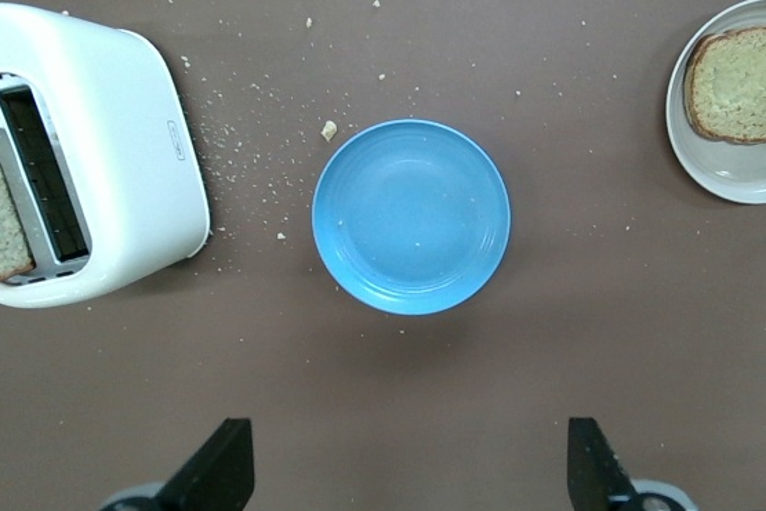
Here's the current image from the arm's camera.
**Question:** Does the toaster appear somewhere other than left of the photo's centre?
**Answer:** no

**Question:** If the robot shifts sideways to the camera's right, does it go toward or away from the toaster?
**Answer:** away from

